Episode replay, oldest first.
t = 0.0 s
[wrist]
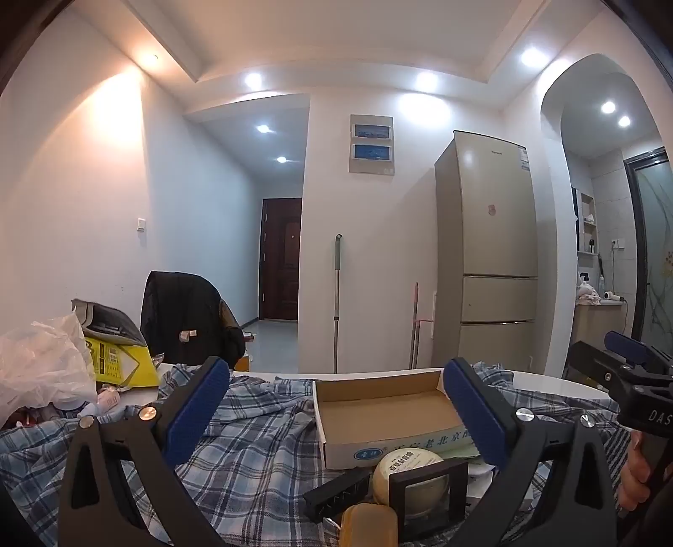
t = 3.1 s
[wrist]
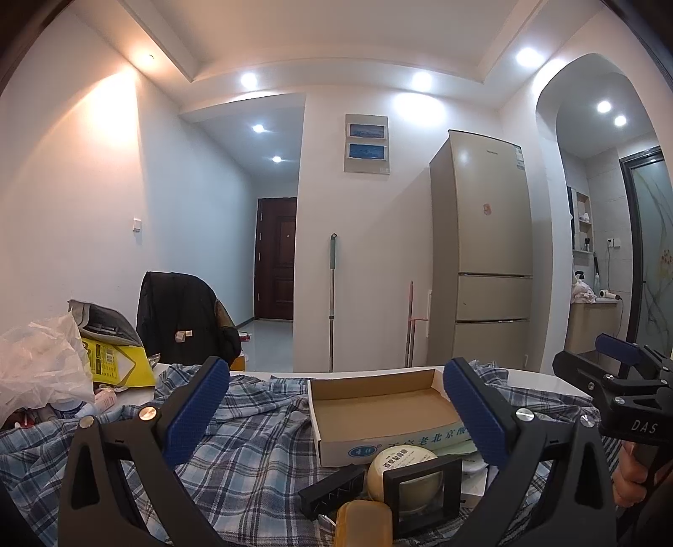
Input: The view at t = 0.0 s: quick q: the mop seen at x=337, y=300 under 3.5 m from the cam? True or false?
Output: true
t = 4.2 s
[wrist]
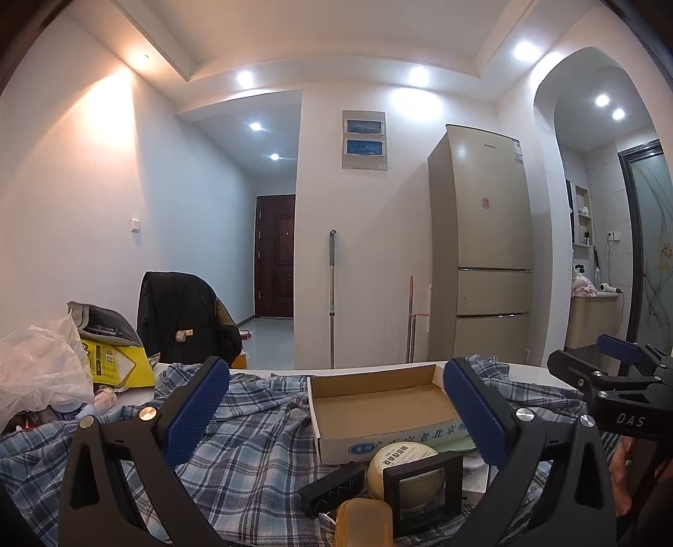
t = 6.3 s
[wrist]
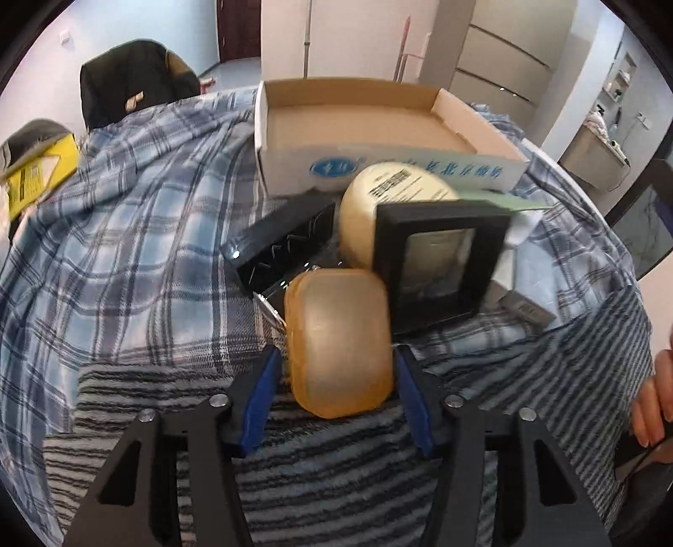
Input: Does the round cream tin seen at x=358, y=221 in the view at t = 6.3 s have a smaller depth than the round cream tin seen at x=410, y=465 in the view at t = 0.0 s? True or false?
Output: true
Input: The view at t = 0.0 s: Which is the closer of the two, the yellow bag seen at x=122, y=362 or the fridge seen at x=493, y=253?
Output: the yellow bag
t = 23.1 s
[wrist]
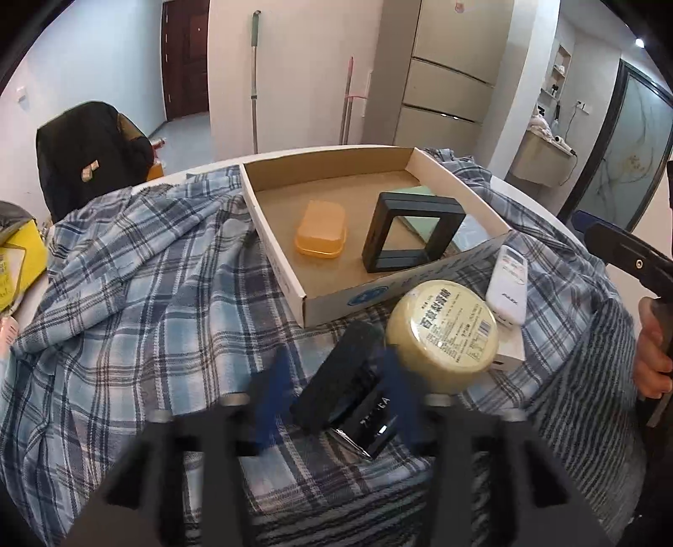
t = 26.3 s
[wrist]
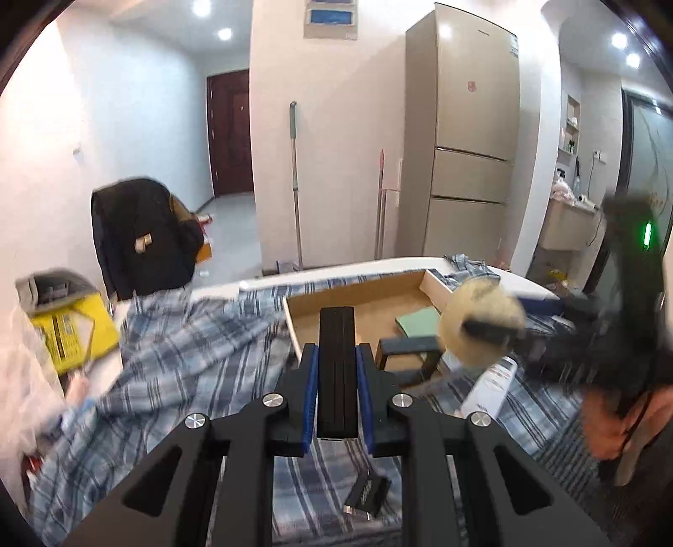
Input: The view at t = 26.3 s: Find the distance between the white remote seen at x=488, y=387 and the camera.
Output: roughly 0.24 m
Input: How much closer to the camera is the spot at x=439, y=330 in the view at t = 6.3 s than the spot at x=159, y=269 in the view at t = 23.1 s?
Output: 0.05 m
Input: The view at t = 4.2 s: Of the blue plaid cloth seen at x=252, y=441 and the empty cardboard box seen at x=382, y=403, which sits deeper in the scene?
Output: the empty cardboard box
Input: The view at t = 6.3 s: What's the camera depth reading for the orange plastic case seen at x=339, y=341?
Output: roughly 0.10 m
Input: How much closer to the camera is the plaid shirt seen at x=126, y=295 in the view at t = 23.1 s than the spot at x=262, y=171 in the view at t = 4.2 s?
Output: 3.59 m
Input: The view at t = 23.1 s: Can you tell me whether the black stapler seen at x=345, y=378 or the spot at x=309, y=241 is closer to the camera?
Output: the black stapler seen at x=345, y=378
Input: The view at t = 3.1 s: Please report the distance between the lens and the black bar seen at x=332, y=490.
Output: roughly 0.17 m
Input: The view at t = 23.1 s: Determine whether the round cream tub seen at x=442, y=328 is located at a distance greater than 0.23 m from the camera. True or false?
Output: false
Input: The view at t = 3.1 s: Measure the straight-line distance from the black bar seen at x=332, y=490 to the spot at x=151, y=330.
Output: roughly 1.43 m
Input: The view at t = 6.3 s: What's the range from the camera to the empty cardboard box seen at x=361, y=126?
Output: roughly 0.24 m
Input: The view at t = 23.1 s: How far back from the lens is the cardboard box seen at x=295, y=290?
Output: roughly 0.15 m
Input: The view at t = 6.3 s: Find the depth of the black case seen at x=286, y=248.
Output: roughly 0.13 m
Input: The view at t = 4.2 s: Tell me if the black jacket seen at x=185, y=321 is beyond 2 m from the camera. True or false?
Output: false
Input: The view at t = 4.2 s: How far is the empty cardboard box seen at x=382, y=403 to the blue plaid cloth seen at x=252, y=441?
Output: roughly 0.22 m
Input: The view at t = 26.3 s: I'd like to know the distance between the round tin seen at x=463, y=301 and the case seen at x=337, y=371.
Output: roughly 0.12 m
